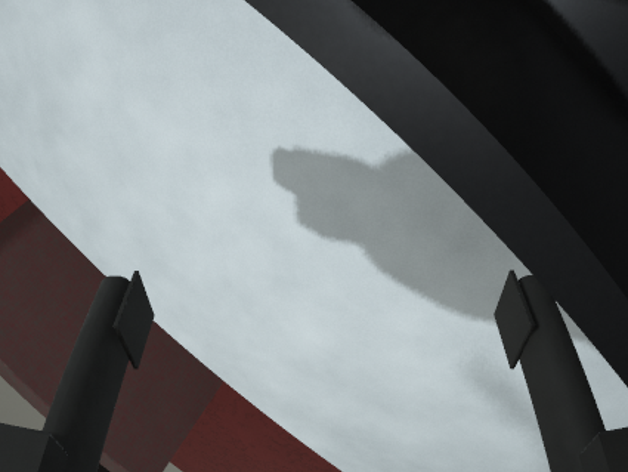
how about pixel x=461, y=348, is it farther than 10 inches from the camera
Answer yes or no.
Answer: No.
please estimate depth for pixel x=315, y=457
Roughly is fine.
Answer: About 240 centimetres.
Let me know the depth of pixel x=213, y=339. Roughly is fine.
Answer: About 26 centimetres.
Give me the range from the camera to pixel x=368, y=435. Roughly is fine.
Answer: About 26 centimetres.
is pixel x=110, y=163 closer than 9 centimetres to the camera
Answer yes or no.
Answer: No.
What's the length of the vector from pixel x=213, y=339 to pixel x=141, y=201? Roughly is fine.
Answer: About 9 centimetres.
